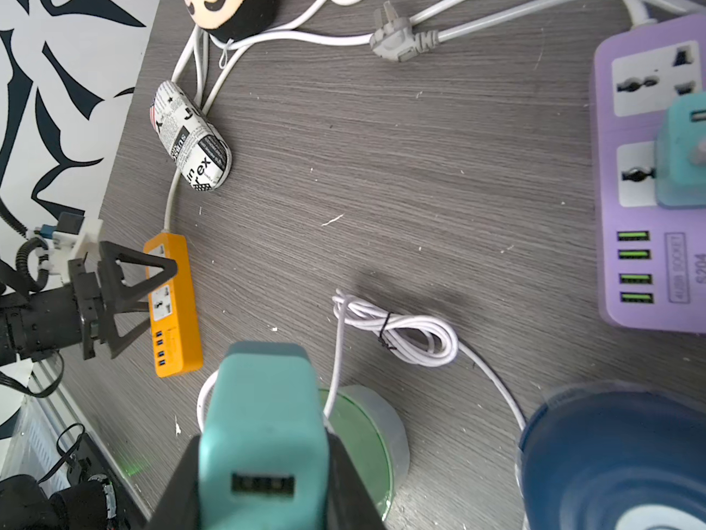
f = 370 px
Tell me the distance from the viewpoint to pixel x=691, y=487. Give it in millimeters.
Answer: 157 mm
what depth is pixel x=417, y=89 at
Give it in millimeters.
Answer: 330 mm
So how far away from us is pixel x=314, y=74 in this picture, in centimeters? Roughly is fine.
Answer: 38 cm
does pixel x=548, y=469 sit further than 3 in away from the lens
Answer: yes
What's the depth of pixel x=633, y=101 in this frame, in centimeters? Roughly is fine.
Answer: 24 cm
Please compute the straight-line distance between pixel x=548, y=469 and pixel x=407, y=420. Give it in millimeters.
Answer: 138 mm
